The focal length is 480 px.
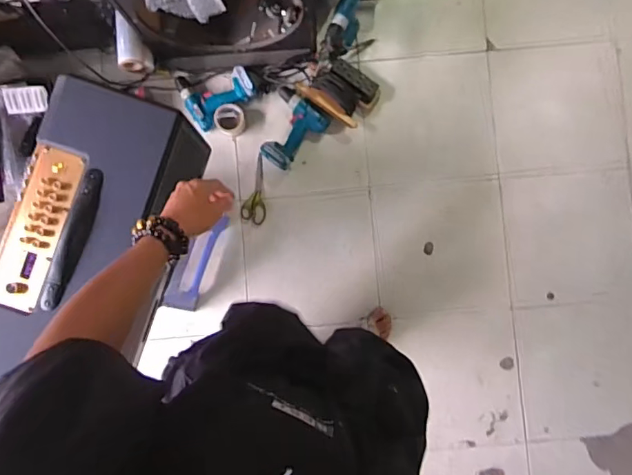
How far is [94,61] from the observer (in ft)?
4.770

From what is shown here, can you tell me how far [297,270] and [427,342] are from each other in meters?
0.441

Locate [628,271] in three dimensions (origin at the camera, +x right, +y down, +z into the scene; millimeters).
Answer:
(935, 102, 1431)

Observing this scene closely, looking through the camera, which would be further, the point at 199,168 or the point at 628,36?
the point at 628,36

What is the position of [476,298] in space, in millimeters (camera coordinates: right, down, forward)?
(480, 183, 1434)

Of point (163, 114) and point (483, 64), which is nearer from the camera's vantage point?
point (163, 114)

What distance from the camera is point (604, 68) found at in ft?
4.804

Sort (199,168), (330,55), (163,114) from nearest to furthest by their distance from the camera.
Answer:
(163,114), (199,168), (330,55)

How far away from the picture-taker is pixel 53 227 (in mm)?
836

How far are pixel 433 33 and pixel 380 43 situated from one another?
17.0 centimetres

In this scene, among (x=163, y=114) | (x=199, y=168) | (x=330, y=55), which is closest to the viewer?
(x=163, y=114)

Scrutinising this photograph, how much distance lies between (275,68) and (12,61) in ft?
2.462

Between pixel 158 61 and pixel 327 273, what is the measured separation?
0.812m

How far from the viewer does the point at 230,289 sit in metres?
1.427

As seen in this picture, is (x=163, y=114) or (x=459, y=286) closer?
(x=163, y=114)

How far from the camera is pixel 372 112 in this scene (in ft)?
4.776

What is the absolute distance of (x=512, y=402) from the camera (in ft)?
4.624

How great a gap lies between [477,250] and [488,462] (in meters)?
0.613

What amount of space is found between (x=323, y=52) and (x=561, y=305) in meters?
1.031

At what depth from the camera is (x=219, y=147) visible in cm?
142.6

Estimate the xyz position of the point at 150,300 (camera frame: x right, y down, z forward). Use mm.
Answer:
(-368, 141, 1068)

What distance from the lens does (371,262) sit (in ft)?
4.697

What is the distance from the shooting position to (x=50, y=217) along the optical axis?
83.4 centimetres
